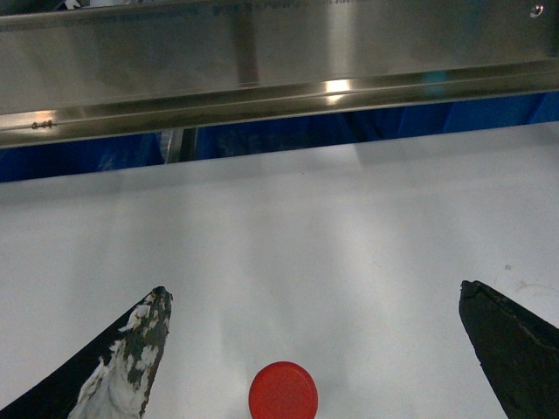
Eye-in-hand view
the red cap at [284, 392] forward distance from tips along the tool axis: 4.1cm
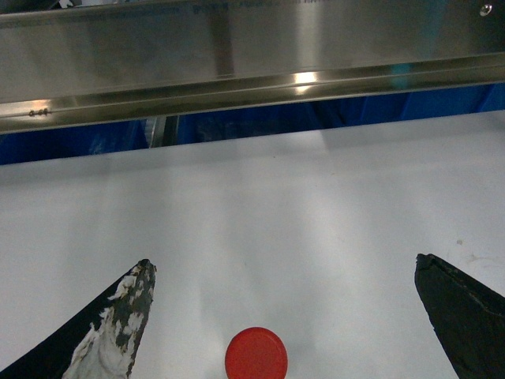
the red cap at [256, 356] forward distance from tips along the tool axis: 3.9cm
